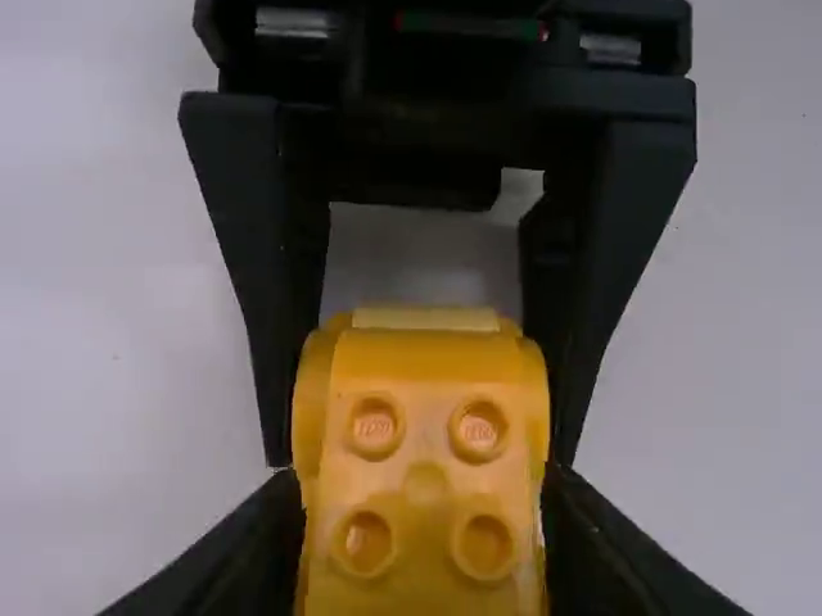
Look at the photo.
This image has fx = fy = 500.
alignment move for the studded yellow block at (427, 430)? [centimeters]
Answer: right by 0.0 centimetres, up by 1.7 centimetres
